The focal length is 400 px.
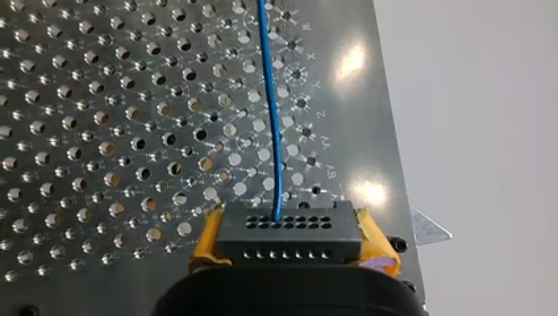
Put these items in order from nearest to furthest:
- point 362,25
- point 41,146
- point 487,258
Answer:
point 41,146
point 362,25
point 487,258

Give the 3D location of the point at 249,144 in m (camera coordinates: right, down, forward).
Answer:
(-0.021, -0.017, 0.266)

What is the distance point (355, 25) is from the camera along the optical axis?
27.4cm

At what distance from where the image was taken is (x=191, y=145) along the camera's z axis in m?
0.261

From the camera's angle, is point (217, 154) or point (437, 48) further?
point (437, 48)

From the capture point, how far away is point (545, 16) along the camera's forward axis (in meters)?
0.303

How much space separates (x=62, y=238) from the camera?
253 mm

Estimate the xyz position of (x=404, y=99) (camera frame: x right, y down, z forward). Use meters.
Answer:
(0.091, -0.051, 0.290)

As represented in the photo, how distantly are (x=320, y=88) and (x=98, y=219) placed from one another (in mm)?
169

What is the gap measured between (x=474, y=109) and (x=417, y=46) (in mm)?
63

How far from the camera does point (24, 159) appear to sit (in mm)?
253

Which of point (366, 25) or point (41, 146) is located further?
point (366, 25)

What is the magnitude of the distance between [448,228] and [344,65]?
5.56 inches

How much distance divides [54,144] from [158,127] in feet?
0.217

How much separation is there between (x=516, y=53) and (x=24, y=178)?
35.7cm

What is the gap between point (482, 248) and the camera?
11.66 inches

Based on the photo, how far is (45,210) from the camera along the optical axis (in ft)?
0.829

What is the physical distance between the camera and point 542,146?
11.93 inches

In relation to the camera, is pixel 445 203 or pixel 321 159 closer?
pixel 321 159

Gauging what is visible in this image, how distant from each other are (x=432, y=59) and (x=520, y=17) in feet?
0.257

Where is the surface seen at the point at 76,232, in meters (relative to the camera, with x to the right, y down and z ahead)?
(-0.130, 0.040, 0.254)

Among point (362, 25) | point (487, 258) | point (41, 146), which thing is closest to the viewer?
point (41, 146)

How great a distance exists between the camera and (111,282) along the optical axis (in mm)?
254
